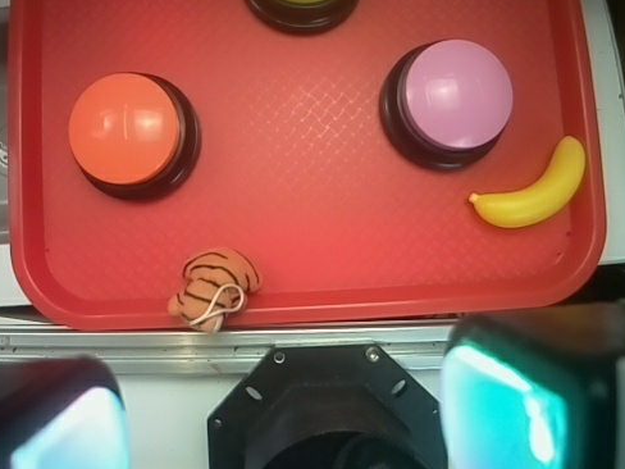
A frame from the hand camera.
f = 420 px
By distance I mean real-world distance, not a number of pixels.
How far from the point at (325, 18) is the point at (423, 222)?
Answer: 15.6 cm
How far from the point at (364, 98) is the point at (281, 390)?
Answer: 20.5 cm
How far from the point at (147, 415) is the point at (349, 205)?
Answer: 19.9 cm
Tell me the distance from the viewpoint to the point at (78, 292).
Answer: 28.0 cm
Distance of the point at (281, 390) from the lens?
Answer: 26.3 cm
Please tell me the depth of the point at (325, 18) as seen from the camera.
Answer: 28.7 cm
